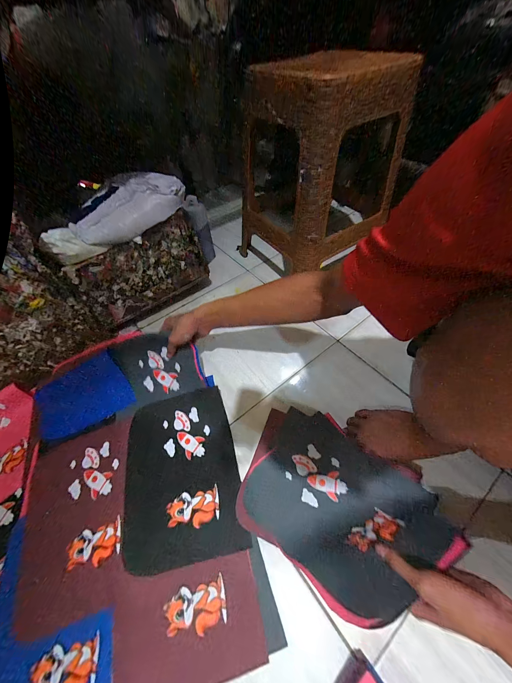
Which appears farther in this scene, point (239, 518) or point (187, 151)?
point (187, 151)

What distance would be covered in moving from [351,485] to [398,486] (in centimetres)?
8.5

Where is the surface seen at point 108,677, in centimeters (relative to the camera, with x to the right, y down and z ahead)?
(-21.0, 47.8, 35.5)

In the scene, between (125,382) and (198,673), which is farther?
(125,382)

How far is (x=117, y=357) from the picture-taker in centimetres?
61.3

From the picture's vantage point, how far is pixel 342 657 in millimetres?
356

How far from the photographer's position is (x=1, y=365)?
0.568 metres

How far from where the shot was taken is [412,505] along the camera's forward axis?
450mm

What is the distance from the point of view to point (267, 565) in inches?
16.45

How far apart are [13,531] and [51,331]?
0.400 m

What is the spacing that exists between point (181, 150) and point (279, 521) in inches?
44.26

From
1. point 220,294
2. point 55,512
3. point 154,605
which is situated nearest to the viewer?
point 154,605

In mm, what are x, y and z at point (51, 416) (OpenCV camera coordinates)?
(-479, 176, 585)

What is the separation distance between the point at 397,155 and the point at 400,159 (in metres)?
0.013

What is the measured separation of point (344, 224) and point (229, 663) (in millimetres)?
828

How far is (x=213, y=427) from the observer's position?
1.803 feet

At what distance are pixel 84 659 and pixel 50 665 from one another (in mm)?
51

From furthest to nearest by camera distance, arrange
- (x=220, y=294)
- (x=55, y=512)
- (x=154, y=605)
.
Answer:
(x=220, y=294)
(x=55, y=512)
(x=154, y=605)

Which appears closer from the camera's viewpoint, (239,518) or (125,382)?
(239,518)

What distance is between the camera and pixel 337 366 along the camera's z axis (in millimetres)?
636

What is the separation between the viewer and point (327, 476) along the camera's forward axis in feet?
1.581

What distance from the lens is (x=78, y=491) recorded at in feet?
1.632

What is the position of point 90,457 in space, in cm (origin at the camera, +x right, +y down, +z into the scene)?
(-35.4, 24.8, 53.2)
